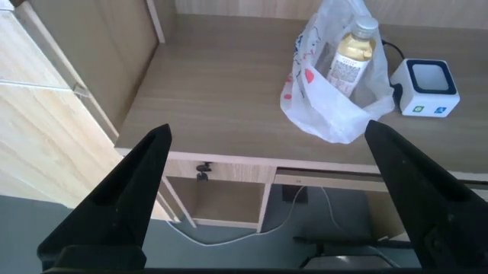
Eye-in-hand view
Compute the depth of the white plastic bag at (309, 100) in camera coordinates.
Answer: Roughly 464 millimeters.
